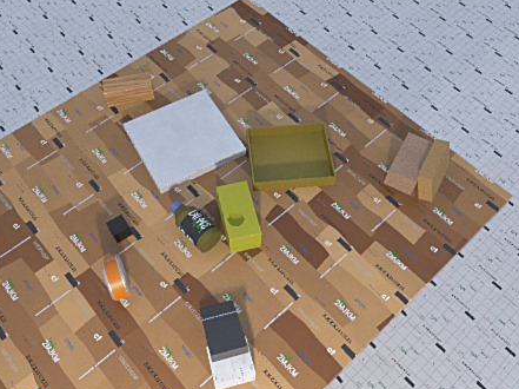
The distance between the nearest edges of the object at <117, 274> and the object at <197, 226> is 5.1 in.
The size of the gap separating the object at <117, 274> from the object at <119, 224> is 2.0 in.
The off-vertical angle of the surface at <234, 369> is 90°.
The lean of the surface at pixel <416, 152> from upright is 90°.
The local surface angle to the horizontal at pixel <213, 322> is 35°.
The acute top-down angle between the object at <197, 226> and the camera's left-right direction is 46°.
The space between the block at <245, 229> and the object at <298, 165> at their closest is 0.8 in.
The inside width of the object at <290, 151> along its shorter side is 5.8 in.
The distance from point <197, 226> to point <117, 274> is 7.2 in.
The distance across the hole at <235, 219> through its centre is 1.3 in.
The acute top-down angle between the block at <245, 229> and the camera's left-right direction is 75°.
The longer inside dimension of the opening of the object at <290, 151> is 7.0 in.
